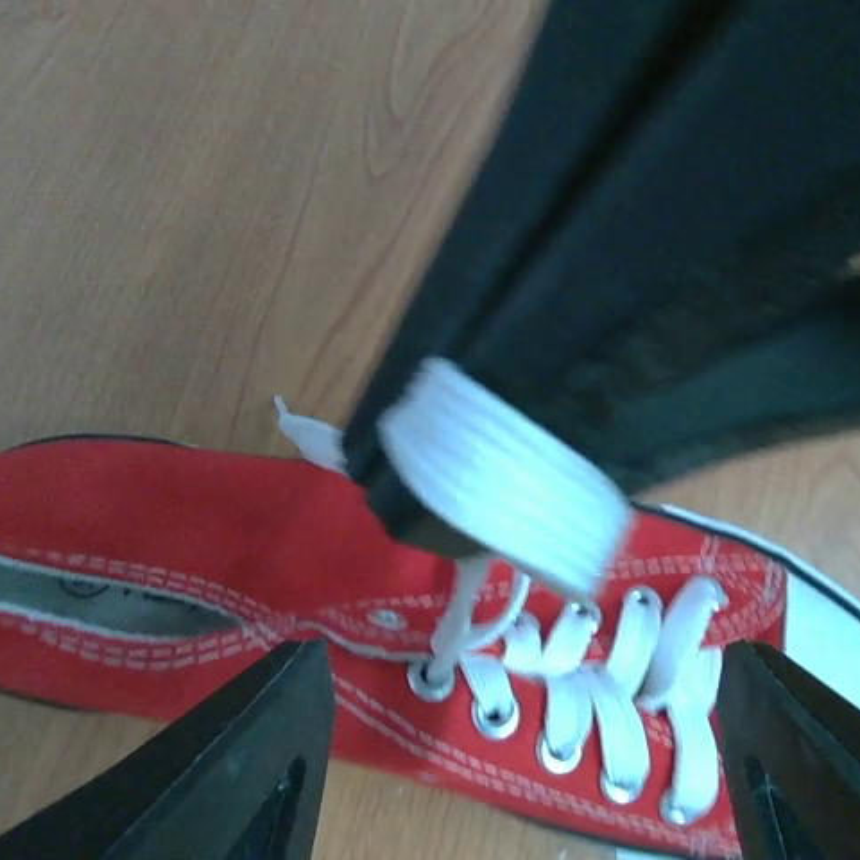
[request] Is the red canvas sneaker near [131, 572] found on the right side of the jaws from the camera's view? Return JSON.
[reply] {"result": false}
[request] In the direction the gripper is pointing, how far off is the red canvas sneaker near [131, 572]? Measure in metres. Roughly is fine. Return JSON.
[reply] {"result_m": 0.05}
